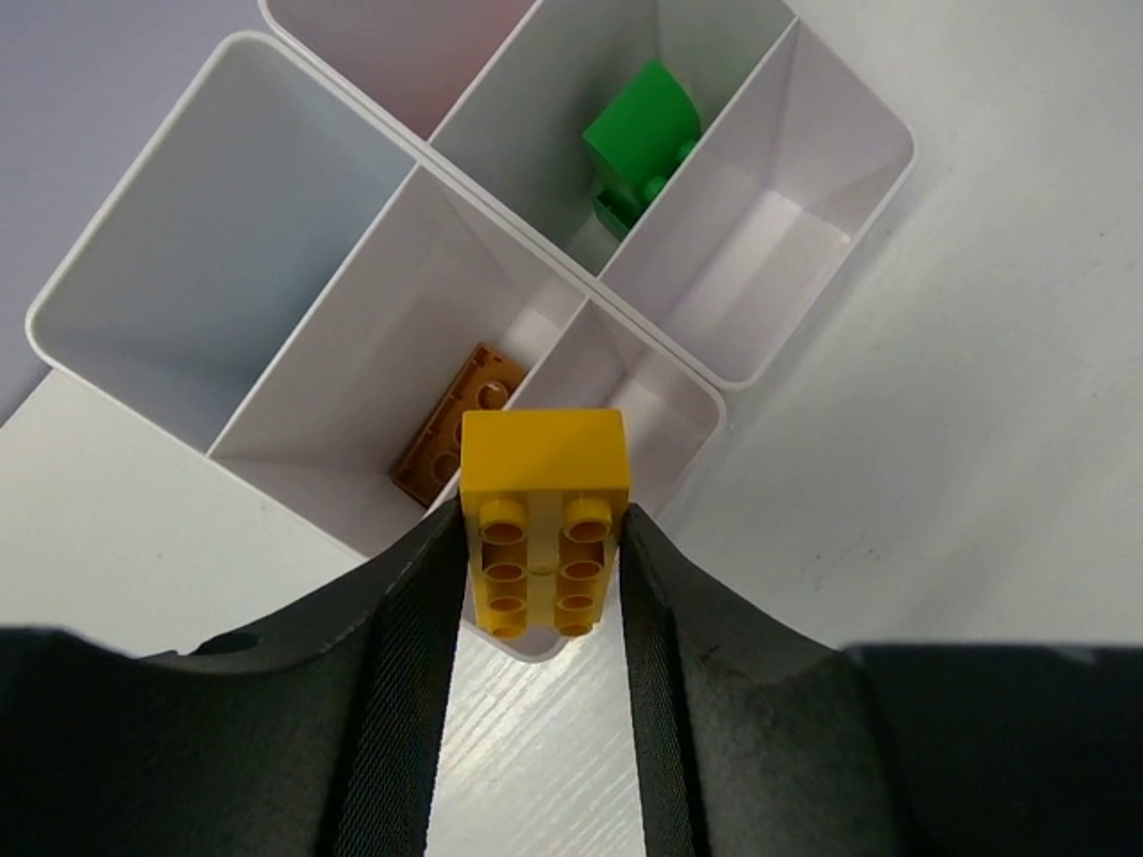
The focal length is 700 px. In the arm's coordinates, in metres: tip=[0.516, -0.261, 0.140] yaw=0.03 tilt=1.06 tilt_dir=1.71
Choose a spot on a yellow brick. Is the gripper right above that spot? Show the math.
Yellow brick: at (545, 474)
Where the gripper would land: (541, 515)
Error right in the picture: about 0.005 m
Error up in the picture: about 0.007 m
Picture right, in the arm's axes = (cos(yaw), sin(yaw)) = (cos(0.03), sin(0.03)) = (1.000, 0.030)
Picture up, in the arm's axes = (-sin(yaw), cos(yaw)) = (-0.030, 1.000)
Move = error right * picture right + error up * picture up = 0.005 * (1.000, 0.030) + 0.007 * (-0.030, 1.000) = (0.005, 0.007) m
Target = tip + move = (0.516, -0.261) + (0.005, 0.007) = (0.521, -0.254) m
Distance to move = sqrt(0.005^2 + 0.007^2) = 0.009 m
Lined up (within 0.02 m)? 0.009 < 0.02, so yes
